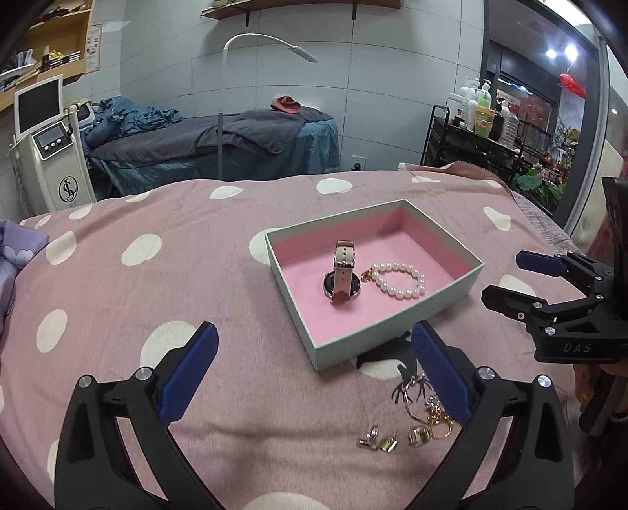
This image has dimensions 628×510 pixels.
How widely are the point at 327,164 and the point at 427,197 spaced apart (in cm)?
71.7

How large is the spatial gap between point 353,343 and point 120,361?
22.1cm

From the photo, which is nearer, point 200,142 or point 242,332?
point 242,332

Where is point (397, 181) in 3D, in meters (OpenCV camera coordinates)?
(0.173, -0.149, 0.461)

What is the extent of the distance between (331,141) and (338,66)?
0.539m

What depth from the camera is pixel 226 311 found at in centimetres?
22.6

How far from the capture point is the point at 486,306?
140mm

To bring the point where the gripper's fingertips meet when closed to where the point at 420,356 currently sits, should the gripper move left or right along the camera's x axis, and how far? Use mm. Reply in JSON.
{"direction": "right", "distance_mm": 50}

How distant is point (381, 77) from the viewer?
3.365ft

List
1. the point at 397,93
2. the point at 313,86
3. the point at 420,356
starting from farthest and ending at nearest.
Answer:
the point at 313,86 → the point at 397,93 → the point at 420,356

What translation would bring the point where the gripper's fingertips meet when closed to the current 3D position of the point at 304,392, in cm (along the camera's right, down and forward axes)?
(-0.7, 7.6, 3.9)

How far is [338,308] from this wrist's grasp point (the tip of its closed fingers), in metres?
0.117

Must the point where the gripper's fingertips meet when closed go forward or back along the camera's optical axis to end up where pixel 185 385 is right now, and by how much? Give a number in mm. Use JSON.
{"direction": "back", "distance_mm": 59}

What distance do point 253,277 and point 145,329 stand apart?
13.6 cm

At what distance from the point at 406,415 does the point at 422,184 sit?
0.402m

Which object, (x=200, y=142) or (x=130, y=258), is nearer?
(x=130, y=258)

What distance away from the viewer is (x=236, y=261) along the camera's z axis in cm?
28.6

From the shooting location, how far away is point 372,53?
95.0 centimetres

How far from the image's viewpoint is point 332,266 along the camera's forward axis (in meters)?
0.287

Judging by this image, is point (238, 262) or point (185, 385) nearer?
point (185, 385)

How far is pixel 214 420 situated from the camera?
0.139 metres

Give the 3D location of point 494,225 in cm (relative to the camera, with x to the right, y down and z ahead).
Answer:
(32.1, -4.9, 33.7)

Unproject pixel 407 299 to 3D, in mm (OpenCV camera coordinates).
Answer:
(102, 51, 246)

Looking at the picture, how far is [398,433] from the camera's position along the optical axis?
0.139 metres

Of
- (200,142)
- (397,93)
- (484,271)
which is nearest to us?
(484,271)

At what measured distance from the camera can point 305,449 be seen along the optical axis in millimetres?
131

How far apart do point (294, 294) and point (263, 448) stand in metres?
0.161
